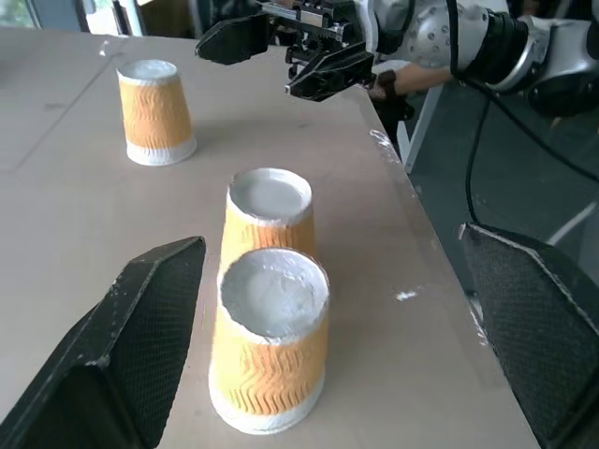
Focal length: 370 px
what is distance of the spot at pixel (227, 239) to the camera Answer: 9.2 in.
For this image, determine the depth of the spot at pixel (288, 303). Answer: 6.7 in.
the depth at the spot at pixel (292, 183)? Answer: 9.3 in.
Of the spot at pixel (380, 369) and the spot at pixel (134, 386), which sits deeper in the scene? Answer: The spot at pixel (380, 369).
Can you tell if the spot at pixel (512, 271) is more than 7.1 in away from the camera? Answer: No.
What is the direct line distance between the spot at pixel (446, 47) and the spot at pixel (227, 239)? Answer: 8.9 in.
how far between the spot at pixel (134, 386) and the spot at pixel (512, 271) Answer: 3.0 in.
